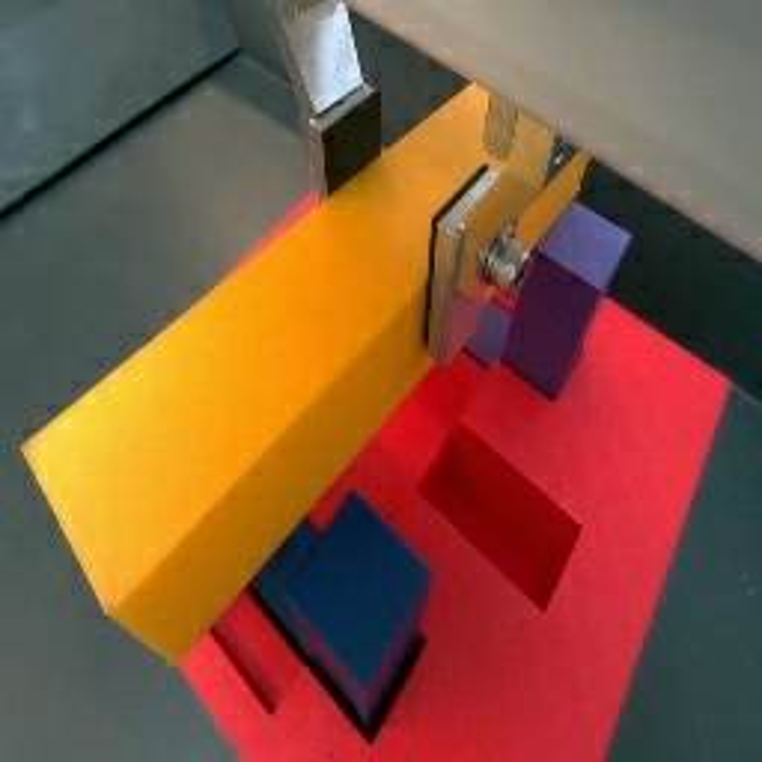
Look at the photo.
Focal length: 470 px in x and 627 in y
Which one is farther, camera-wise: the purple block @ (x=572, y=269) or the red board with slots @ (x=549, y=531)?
The red board with slots

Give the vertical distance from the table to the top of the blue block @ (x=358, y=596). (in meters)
0.109 m

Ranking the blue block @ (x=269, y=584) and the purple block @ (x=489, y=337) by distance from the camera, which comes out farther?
The purple block

